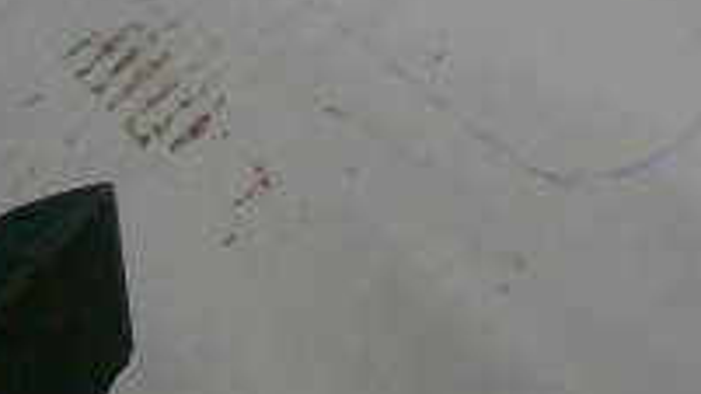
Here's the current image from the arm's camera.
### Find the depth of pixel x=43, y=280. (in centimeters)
7.8

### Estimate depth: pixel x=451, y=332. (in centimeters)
20.3

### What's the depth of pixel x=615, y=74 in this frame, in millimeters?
227

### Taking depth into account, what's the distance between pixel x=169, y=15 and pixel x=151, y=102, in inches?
1.5

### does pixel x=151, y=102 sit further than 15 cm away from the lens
yes

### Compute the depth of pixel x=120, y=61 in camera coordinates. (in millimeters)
279

